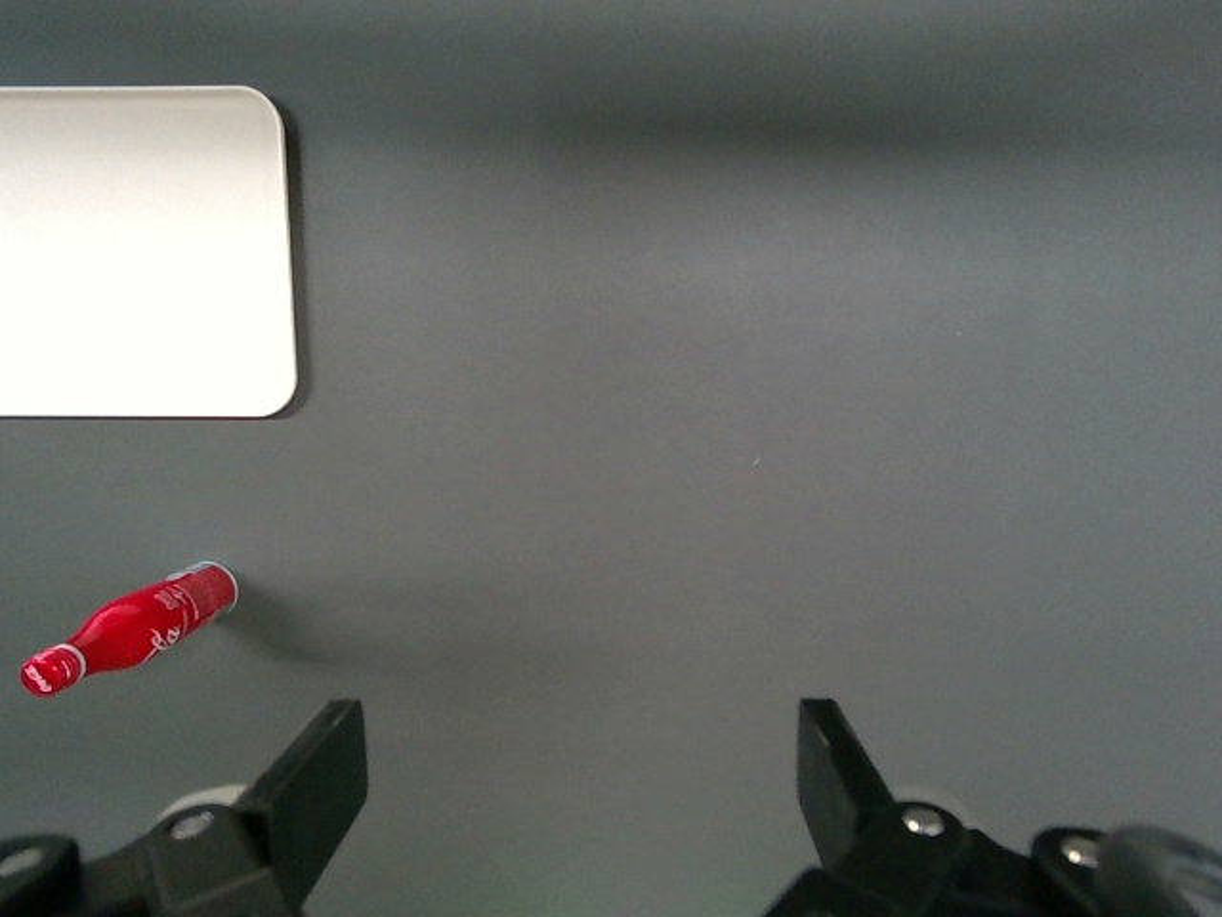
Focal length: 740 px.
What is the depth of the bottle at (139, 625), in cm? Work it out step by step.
Actual size ≈ 18.1 cm
Opposite edges: (24, 683), (234, 578)
Apparent size = sqrt((234 - 24)^2 + (683 - 578)^2) = 235 px
Distance = focal length * actual size / apparent size = 740 * 18.1 / 235 = 57.0 cm
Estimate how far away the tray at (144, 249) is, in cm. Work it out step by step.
Actual size ≈ 27.2 cm
Opposite edges: (148, 86), (148, 417)
Apparent size = 417 - 86 = 331 px
Distance = focal length * actual size / apparent size = 740 * 27.2 / 331 = 60.8 cm
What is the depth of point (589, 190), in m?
0.601
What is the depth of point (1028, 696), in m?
0.648
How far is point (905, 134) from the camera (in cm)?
59.0
